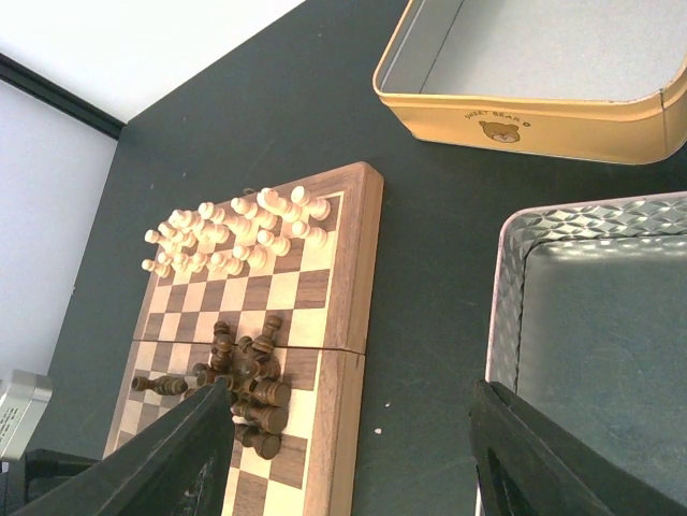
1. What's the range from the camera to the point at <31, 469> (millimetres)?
I'd estimate 269 mm.
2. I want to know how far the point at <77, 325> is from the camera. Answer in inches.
Roughly 24.6 in.
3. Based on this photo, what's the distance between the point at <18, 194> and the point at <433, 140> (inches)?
Best guess: 28.3 in.
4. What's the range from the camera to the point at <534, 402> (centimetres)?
The camera is 21.8 cm from the point at <534, 402>.
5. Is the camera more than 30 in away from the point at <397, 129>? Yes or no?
No.
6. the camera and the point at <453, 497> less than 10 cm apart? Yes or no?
No.
